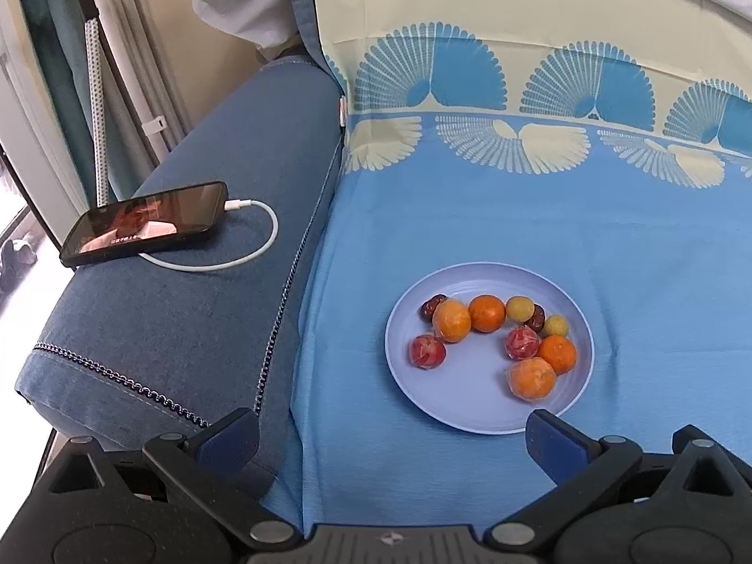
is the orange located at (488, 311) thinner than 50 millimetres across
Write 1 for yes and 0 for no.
1
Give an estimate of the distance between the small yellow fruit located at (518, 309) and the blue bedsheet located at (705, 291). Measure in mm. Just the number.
275
